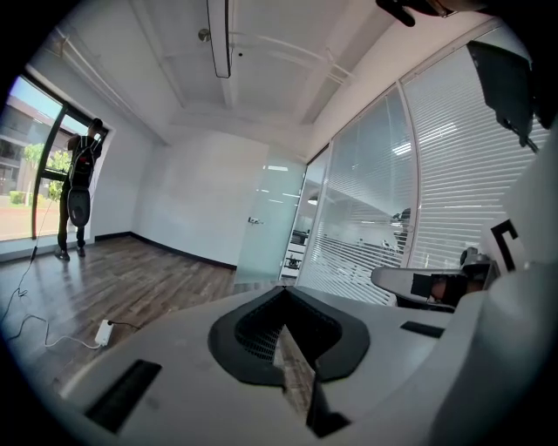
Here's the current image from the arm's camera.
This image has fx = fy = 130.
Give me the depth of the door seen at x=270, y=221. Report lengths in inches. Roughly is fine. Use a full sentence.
The door seen at x=270, y=221 is at a depth of 86 inches.
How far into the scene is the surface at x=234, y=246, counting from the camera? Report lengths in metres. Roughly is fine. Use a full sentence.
Looking through the camera, the surface at x=234, y=246 is about 2.32 metres away.
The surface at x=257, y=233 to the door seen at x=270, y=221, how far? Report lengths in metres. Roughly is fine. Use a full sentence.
The distance from the surface at x=257, y=233 to the door seen at x=270, y=221 is 0.29 metres.
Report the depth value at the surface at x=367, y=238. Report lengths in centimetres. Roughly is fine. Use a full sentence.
In camera coordinates, the surface at x=367, y=238 has a depth of 76 centimetres.
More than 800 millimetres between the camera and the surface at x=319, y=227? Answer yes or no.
yes
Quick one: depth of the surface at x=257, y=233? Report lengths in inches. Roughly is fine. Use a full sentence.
From the viewpoint of this photo, the surface at x=257, y=233 is 81 inches away.
